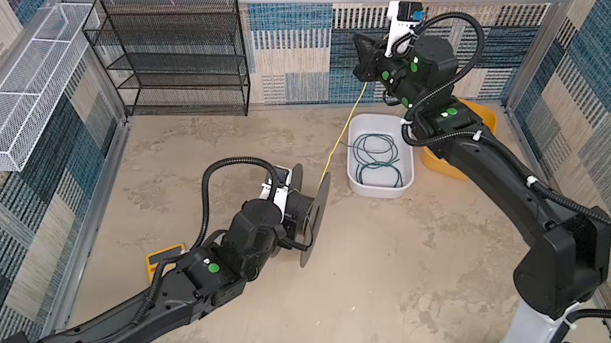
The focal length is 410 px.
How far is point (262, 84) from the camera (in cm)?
121.6
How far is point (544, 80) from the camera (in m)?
1.119
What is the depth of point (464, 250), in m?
0.944
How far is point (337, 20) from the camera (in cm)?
106.6
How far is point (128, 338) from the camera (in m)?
0.463
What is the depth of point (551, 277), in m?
0.477
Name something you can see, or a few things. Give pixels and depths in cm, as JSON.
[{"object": "white wire mesh basket", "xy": [8, 132], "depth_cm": 71.8}, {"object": "black wire shelf rack", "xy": [165, 55], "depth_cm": 112.3}]
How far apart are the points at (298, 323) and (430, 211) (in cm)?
41.7
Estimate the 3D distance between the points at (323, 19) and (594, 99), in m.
0.668
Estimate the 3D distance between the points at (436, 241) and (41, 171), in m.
0.902
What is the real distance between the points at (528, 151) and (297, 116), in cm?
68.3
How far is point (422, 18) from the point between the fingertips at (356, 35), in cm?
15.3
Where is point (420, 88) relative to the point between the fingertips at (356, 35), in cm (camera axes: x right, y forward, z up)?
8.0, -14.4, -12.1
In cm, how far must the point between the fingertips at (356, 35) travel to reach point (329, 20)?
31.9
